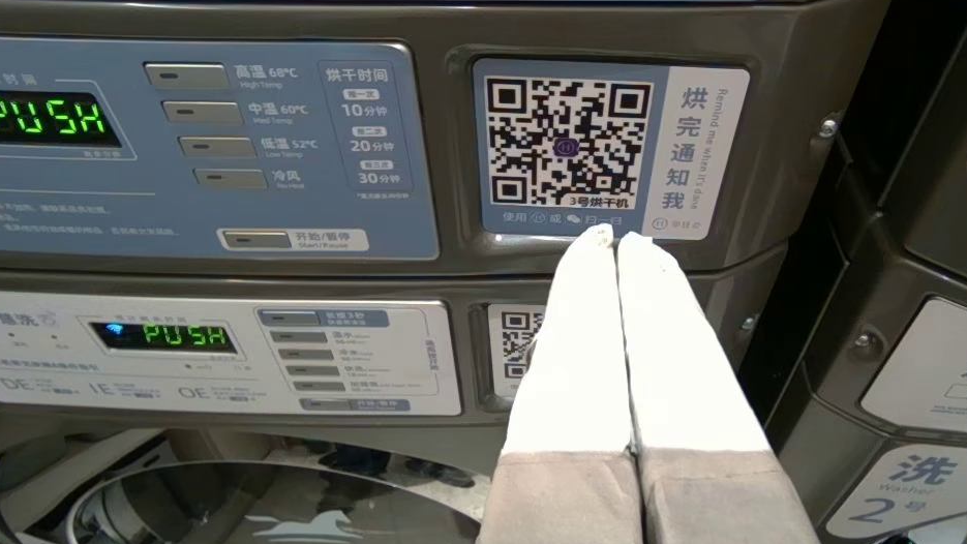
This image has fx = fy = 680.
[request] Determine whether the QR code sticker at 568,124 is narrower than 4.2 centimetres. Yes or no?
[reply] No.
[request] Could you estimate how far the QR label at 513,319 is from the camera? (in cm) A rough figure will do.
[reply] 34
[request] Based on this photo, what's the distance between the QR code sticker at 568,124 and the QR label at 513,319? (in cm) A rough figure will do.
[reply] 12
